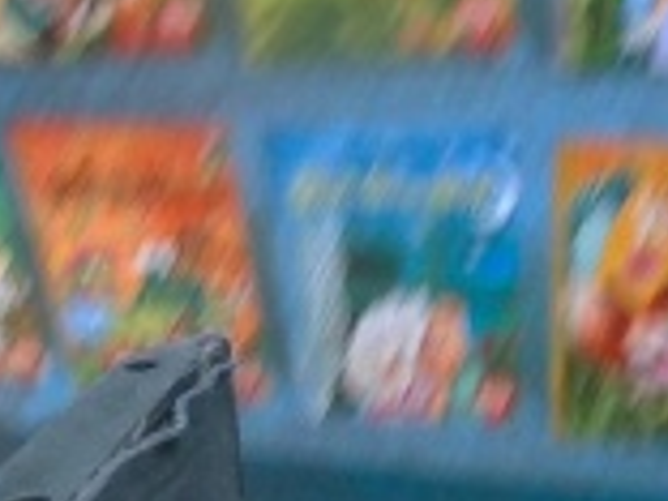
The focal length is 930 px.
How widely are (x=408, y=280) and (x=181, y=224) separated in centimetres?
4.0

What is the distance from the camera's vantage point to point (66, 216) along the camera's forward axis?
0.563 feet

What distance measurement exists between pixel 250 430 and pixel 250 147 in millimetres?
54

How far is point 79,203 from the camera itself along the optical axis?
17.0cm

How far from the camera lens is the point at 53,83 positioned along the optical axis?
0.534ft

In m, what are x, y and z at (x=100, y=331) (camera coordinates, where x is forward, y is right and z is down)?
(0.179, -0.042, 0.015)

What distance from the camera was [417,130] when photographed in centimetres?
14.3

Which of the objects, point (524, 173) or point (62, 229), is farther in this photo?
point (62, 229)

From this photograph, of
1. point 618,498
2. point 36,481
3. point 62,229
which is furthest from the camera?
point 62,229

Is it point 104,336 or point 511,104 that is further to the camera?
point 104,336

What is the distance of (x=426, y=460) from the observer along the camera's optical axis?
16.4 cm

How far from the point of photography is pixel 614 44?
128 millimetres

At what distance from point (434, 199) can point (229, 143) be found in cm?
3.5

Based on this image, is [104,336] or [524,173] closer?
[524,173]

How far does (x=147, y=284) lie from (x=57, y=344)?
25mm

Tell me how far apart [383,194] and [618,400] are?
0.051 meters

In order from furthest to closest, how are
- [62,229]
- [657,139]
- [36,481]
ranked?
[62,229], [657,139], [36,481]

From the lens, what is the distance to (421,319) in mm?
155

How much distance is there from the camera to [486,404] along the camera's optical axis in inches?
6.15

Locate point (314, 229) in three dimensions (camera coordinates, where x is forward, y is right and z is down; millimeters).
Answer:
(155, -3, -3)

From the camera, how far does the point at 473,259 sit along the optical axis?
147 millimetres

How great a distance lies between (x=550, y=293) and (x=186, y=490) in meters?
0.075

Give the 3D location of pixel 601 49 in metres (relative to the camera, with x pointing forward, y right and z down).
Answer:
(0.129, 0.037, -0.028)
